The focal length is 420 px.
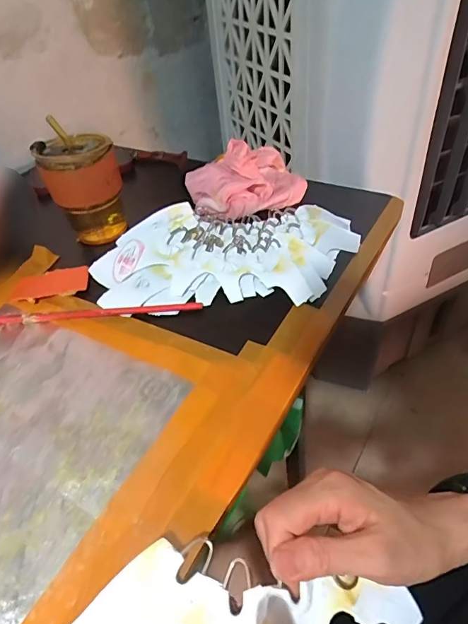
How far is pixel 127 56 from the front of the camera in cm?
75.0

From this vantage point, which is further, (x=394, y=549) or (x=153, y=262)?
(x=153, y=262)

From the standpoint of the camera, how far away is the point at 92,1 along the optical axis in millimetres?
671

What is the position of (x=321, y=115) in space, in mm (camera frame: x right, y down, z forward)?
(123, -278, 599)

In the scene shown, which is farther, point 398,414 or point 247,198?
point 398,414

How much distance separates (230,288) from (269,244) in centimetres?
6.6

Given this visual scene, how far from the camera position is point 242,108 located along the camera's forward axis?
780mm

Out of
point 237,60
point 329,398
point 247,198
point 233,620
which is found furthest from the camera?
point 329,398

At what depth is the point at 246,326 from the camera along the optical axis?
15.86 inches

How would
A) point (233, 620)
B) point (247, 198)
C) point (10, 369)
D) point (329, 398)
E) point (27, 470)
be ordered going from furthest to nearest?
1. point (329, 398)
2. point (247, 198)
3. point (10, 369)
4. point (27, 470)
5. point (233, 620)

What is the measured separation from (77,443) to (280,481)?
74.3 centimetres

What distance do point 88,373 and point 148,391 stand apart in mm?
62

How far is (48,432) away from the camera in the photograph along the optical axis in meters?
0.332

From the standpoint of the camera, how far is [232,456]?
0.309 metres

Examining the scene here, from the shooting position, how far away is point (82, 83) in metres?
0.722

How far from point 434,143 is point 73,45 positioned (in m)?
0.603

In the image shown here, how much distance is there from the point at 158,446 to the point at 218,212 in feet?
0.989

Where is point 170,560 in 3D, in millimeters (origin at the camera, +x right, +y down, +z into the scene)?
(-38, 150, 254)

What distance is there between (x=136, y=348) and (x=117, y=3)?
637 mm

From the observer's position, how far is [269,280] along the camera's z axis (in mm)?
423

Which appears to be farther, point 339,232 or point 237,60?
point 237,60

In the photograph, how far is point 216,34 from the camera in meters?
0.767

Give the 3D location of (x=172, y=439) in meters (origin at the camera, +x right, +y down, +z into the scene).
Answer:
(-0.047, 0.098, 0.323)
